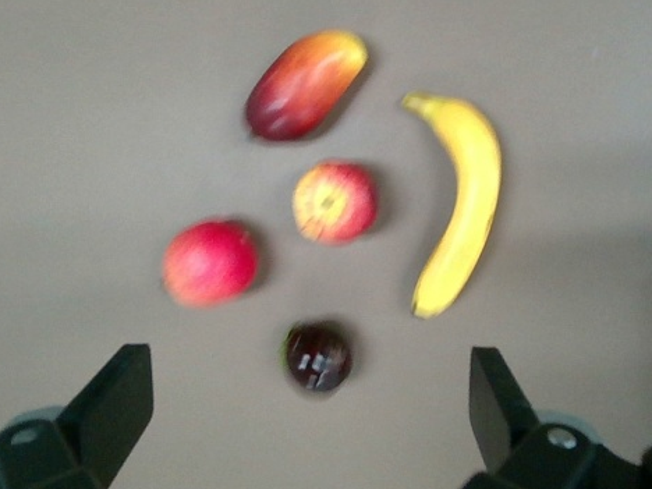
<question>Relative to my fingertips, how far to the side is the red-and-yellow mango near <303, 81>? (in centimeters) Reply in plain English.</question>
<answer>I need to move sideways to line up with the red-and-yellow mango near <303, 81>, and the move is 2.4 cm left.</answer>
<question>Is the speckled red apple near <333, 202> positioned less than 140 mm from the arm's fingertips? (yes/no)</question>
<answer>no</answer>
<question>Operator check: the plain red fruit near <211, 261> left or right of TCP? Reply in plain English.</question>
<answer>To reach the plain red fruit near <211, 261>, the hand has to go left.</answer>
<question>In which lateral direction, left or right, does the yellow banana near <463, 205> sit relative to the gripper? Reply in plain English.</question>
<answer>The lateral correction needed for the yellow banana near <463, 205> is to the right.</answer>
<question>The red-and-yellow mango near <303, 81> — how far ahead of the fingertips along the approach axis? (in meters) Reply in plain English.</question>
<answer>Along the tool axis, the red-and-yellow mango near <303, 81> sits beyond the tool tip by 0.291 m.</answer>
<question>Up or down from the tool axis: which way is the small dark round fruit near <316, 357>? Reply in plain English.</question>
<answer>In the gripper frame, the vertical direction toward the small dark round fruit near <316, 357> is down.</answer>
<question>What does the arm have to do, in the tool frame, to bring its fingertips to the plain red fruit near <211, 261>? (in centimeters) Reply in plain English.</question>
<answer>In the end effector's own frame, reaching the plain red fruit near <211, 261> takes a move of 10.2 cm left, 3.9 cm down and 28.5 cm forward.</answer>
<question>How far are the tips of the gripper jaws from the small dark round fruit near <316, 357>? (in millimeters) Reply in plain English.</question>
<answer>The small dark round fruit near <316, 357> sits 301 mm from the gripper's fingertips.</answer>
